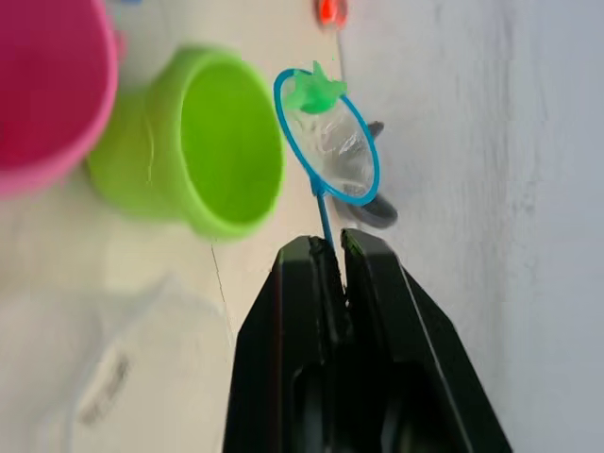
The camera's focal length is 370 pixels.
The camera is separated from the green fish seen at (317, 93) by 197 millimetres.
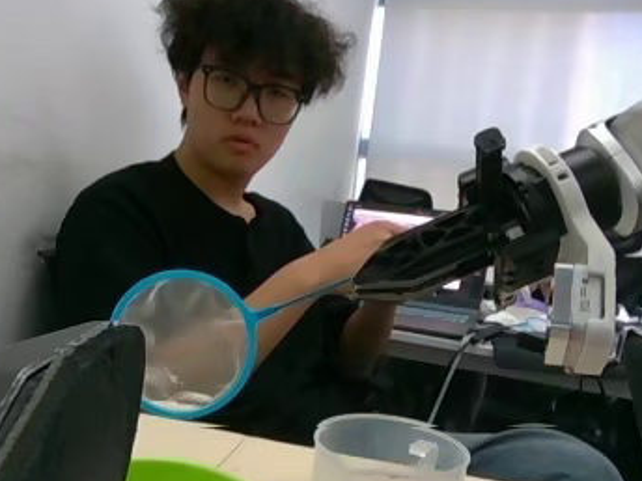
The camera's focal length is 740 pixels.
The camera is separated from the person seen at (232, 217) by 1050 millimetres.
